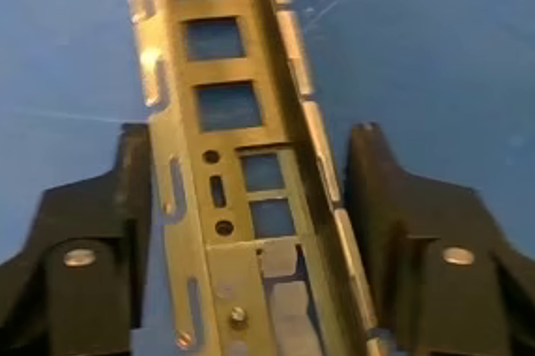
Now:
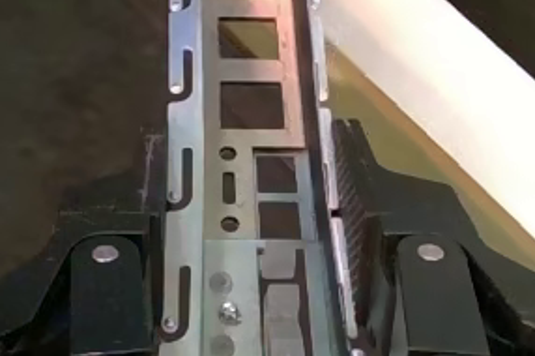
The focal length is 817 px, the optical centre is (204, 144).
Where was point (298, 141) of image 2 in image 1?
moved
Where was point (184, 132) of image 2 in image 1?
moved
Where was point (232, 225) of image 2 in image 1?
moved
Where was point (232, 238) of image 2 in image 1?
moved
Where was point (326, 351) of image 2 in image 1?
moved
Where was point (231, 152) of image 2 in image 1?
moved
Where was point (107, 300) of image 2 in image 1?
on the gripper
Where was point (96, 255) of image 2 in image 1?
on the gripper
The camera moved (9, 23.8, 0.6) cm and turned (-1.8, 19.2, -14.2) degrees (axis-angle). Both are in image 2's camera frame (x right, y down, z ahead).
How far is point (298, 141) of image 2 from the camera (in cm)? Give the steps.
In image 1: it moved, so can't triangulate
Depth ≈ 16.5 cm
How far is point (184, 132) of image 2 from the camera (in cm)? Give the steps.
In image 1: it moved, so can't triangulate
Depth ≈ 16.4 cm
